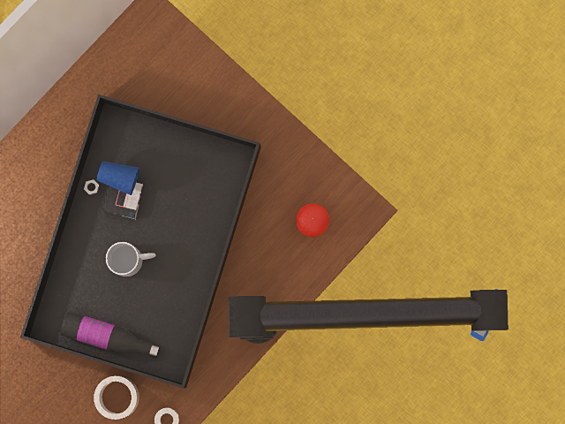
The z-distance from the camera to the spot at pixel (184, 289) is 11 feet.
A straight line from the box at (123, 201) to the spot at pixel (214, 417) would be 3 feet long.
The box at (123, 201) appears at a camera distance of 11 feet.
